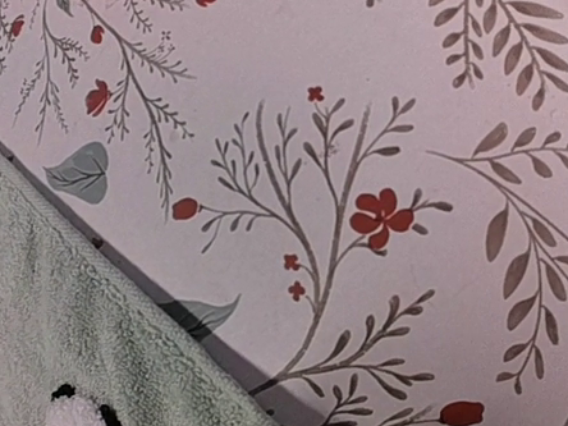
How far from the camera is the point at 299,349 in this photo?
0.098 metres

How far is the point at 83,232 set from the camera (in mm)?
128

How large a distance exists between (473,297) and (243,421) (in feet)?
0.207

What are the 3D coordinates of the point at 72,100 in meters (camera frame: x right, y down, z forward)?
(-0.072, -0.039, 0.134)

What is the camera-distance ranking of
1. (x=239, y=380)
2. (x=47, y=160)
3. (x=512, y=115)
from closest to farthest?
(x=512, y=115)
(x=239, y=380)
(x=47, y=160)

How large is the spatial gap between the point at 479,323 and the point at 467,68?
5.5 cm

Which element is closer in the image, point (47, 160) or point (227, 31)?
point (227, 31)

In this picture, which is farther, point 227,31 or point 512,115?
point 227,31

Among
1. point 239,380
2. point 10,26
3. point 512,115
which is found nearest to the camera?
point 512,115

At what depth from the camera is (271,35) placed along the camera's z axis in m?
0.106

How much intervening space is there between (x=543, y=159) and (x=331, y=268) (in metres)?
0.052

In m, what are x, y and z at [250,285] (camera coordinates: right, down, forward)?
(-0.008, 0.018, 0.104)

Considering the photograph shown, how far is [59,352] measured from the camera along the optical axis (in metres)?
0.131

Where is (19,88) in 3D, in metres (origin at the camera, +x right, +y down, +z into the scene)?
(-0.106, -0.051, 0.149)

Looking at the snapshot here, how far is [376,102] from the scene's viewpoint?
0.094 metres

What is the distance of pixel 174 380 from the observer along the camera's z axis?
10.8 centimetres

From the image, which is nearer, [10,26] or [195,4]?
[195,4]

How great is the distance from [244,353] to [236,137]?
0.054m

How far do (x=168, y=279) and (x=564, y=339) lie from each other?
9.8 cm

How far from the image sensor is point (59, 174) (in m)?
0.135

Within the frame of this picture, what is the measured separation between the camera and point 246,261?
4.13 inches

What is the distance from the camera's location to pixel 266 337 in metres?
0.102

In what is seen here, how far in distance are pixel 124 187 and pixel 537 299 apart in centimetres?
11.1
